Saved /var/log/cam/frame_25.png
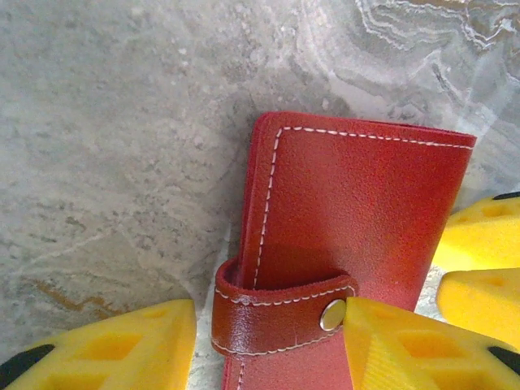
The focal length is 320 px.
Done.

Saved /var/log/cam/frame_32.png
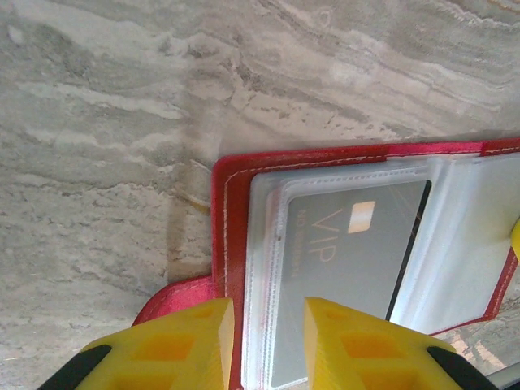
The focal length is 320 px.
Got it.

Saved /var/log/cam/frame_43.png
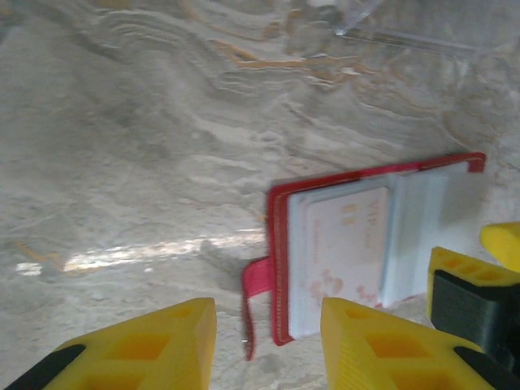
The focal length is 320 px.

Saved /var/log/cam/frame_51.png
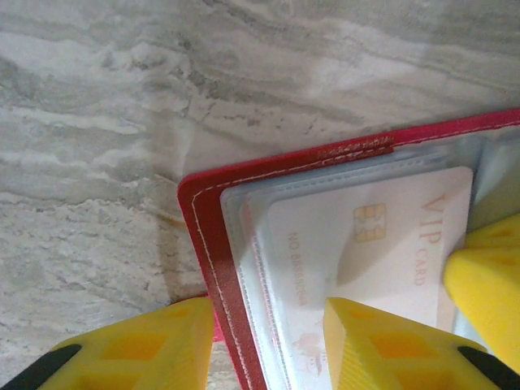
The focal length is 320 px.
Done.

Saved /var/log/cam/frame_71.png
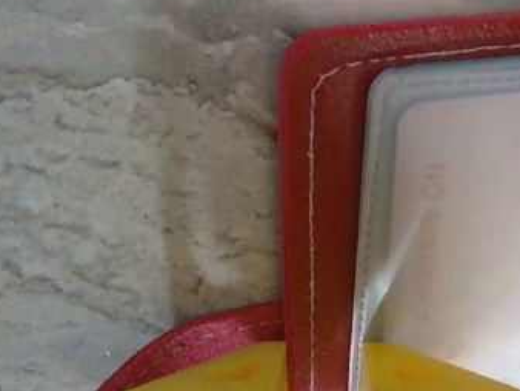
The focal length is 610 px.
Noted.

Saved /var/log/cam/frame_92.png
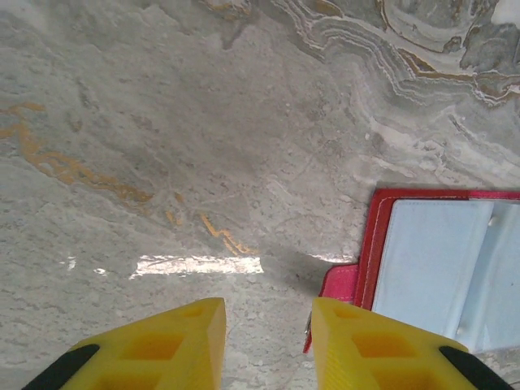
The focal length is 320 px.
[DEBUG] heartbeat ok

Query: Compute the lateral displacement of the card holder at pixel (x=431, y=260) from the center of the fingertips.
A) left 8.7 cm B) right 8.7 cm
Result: B
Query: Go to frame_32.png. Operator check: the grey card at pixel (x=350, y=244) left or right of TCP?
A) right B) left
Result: A
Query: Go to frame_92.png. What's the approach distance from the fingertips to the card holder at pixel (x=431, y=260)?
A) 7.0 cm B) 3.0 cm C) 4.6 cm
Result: A
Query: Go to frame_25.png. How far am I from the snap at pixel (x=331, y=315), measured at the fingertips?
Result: 1.8 cm
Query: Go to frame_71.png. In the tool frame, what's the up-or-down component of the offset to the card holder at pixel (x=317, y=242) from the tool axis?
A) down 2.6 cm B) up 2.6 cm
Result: B
